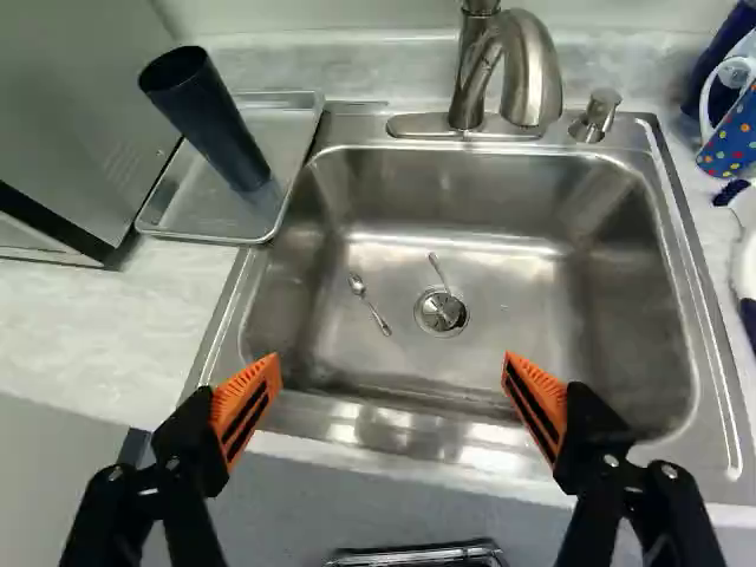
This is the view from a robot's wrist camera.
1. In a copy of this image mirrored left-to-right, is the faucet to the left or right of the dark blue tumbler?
left
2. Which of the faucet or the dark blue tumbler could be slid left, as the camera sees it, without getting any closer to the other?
the dark blue tumbler
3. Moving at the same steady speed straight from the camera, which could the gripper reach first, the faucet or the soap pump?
the faucet
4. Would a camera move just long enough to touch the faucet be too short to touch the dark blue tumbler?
yes
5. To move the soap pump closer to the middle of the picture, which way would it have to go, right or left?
left
